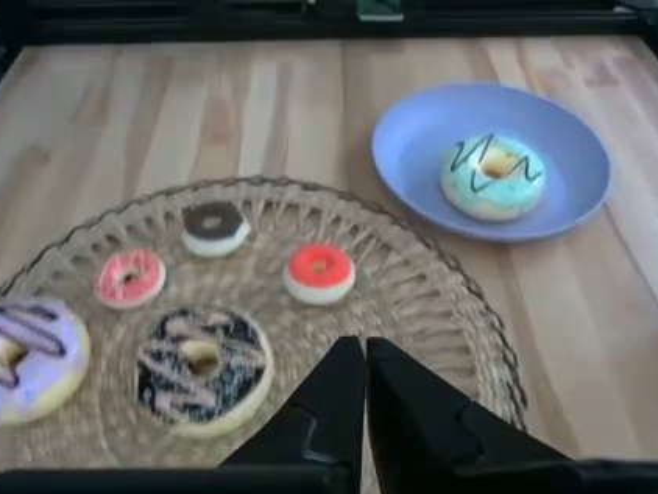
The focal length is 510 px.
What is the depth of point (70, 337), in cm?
31.1
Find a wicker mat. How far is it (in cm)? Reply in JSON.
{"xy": [451, 335], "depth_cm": 34.2}
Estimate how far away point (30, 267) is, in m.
0.382
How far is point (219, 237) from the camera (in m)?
0.370
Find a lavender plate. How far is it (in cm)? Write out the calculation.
Position in the image: (576, 148)
Edge pixels: (374, 162), (610, 162)
Span in pixels = 610 - 374 = 236 px
True span ~ 19.5 cm
Distance = focal length * true span / span in pixels = 510 * 19.5 / 236 = 42.1 cm
